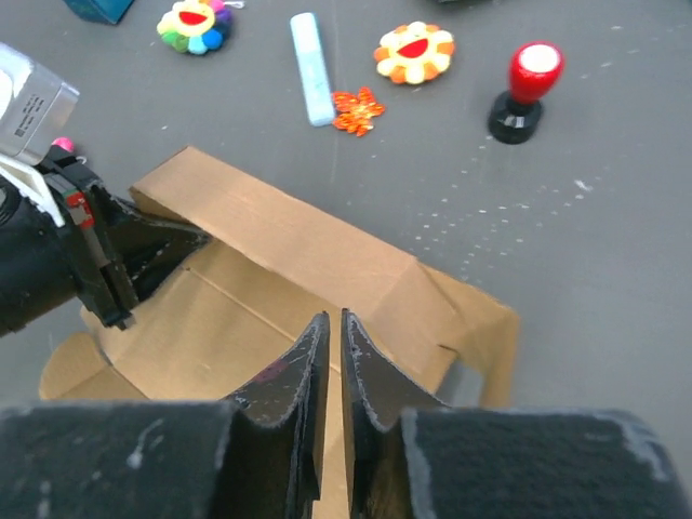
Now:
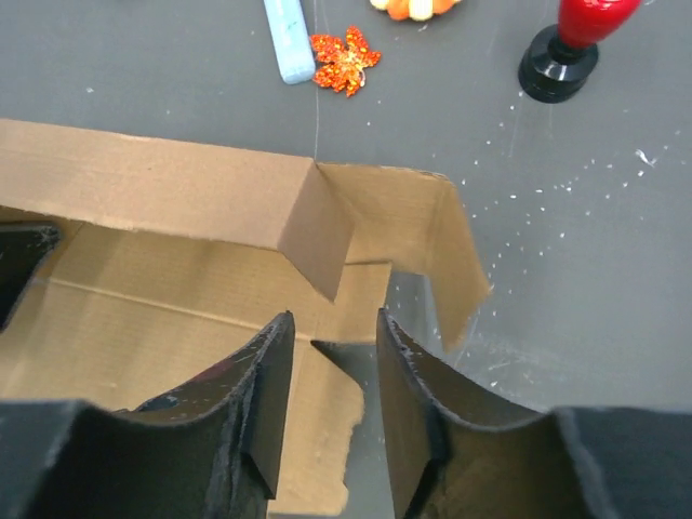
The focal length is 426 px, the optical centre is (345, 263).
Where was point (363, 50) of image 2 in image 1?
[372, 104]
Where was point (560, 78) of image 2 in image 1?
[516, 126]
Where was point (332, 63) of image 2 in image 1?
[348, 112]
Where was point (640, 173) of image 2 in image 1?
[579, 196]
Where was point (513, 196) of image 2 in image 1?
[482, 211]
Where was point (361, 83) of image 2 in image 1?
[369, 127]
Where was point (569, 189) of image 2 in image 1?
[525, 207]
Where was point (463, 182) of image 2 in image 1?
[445, 199]
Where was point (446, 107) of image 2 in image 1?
[432, 146]
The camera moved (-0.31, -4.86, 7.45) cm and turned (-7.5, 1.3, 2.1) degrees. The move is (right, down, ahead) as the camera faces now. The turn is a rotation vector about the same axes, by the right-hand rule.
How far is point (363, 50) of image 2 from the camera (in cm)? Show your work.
Same point in image 1: (372, 104)
Lens distortion: small
With the camera's turn undone = (372, 104) rotated by (7.5, -1.3, -2.1) degrees = (356, 36)
Parallax in y = 36 − 50 = -14 px
Pixels from centre = 36 − 263 = -227 px
Depth = (focal length × move down − pixels from centre × move ahead) ÷ parallax = (426 × (-4.86) − (-227) × 7.45) ÷ (-14) = (-2070.36 − (-1691.15)) ÷ (-14) = -379.21 ÷ (-14) = 27.1 cm
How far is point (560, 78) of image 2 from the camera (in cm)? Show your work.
Same point in image 1: (516, 126)
Lens distortion: small
With the camera's turn undone = (516, 126) rotated by (7.5, -1.3, -2.1) degrees = (507, 57)
Parallax in x = 507 − 560 = -53 px
Pixels from centre = 507 − 345 = 162 px
Depth = (focal length × move right − pixels from centre × move ahead) ÷ parallax = (426 × (-0.31) − 162 × 7.45) ÷ (-53) = (-132.06 − 1206.9) ÷ (-53) = -1338.96 ÷ (-53) = 25.3 cm
